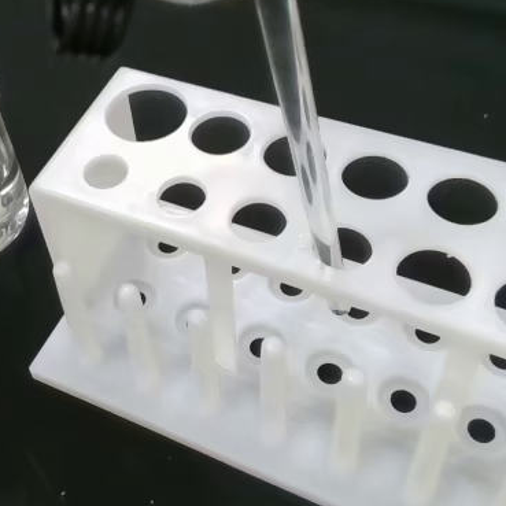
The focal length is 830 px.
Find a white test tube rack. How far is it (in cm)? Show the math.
Pixel: (468, 443)
Opposite edges: (274, 485), (363, 129)
Size in pixels = sqrt((363 - 274)^2 + (485 - 129)^2) = 367 px
True size: about 13.3 cm
Depth = focal length * true size / size in pixels = 830 * 13.3 / 367 = 30.1 cm
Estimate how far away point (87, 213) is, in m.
0.293
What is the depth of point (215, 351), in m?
0.324
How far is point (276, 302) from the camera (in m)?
0.355
